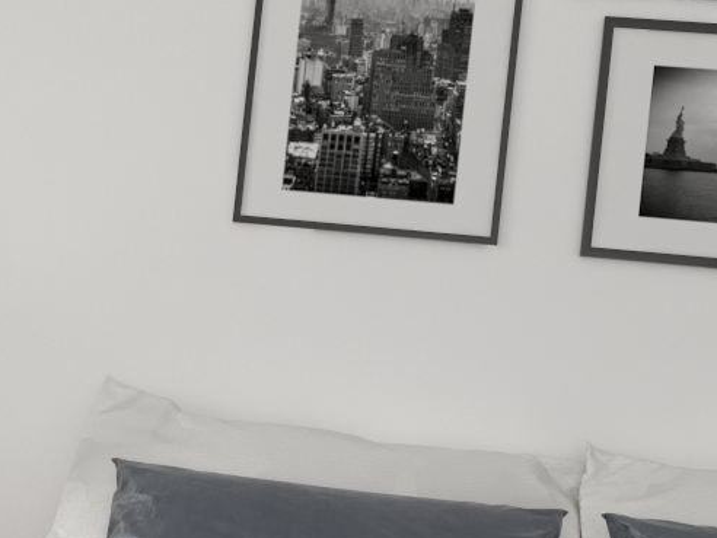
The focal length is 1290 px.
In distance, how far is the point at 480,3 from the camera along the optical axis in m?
2.74

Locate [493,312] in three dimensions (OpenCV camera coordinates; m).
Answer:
(0.27, 0.09, 2.68)

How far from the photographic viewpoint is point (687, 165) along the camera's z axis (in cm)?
269

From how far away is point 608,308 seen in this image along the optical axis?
2673 millimetres

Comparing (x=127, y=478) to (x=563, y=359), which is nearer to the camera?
(x=127, y=478)

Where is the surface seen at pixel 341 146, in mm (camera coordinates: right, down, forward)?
(-37, -252, 2717)

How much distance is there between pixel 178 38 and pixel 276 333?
66 cm

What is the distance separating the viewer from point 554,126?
8.91 feet

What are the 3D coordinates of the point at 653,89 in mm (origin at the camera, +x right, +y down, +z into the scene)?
(588, -355, 2711)

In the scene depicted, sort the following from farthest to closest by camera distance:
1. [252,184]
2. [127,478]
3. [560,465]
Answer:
1. [252,184]
2. [560,465]
3. [127,478]

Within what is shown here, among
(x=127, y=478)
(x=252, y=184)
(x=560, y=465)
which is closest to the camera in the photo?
(x=127, y=478)

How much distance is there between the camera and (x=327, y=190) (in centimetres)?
271

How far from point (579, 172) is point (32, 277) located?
1.16 m

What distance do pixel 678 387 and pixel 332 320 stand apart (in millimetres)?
704

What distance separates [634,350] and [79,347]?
3.75ft

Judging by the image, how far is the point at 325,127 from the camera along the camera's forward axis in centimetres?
272

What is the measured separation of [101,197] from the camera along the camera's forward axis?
8.95ft

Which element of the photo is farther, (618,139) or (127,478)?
(618,139)

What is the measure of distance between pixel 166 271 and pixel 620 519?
3.45ft

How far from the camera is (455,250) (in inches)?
106

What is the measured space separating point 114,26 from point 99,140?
0.80 feet

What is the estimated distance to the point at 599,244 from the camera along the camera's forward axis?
106 inches

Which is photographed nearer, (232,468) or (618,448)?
(232,468)
